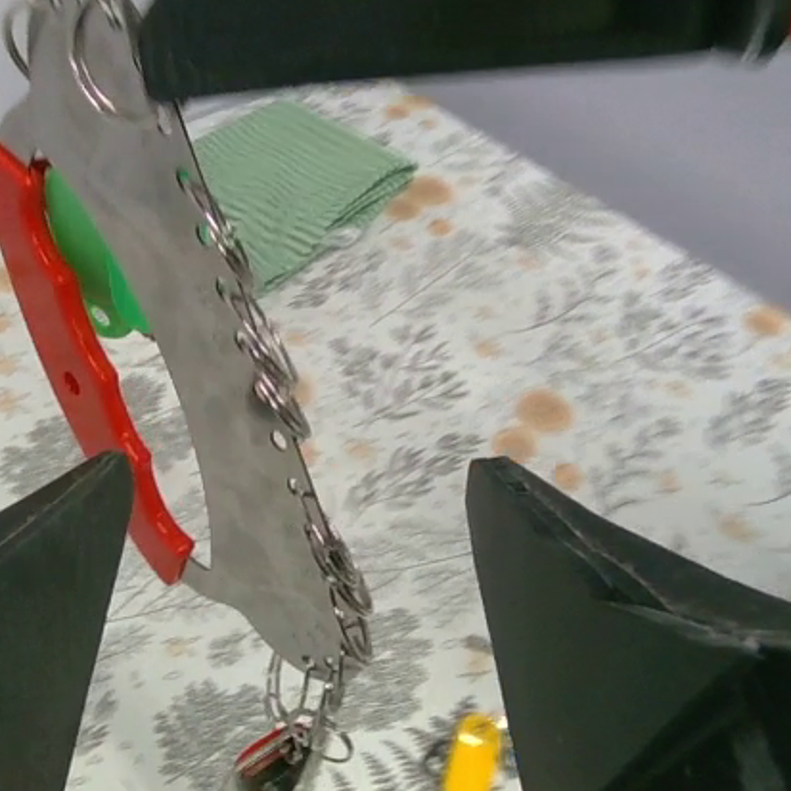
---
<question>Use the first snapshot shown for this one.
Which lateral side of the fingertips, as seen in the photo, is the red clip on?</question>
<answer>left</answer>
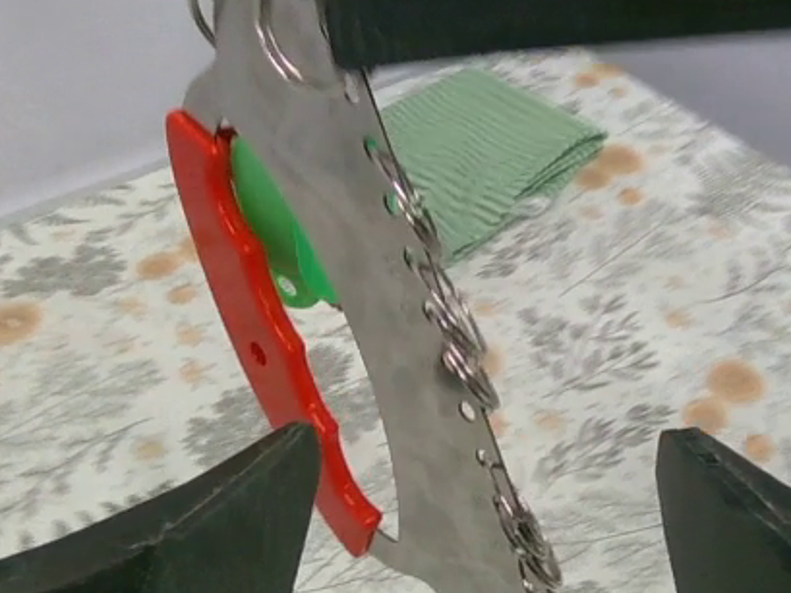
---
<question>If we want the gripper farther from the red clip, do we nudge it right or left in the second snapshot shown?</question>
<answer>right</answer>
